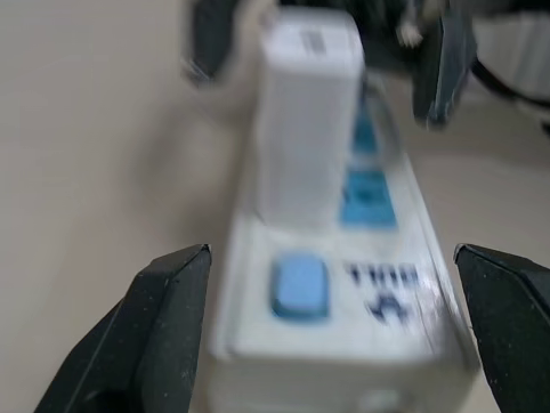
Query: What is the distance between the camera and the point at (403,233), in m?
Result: 0.129
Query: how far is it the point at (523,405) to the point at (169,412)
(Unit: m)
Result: 0.058
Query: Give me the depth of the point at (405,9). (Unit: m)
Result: 0.170
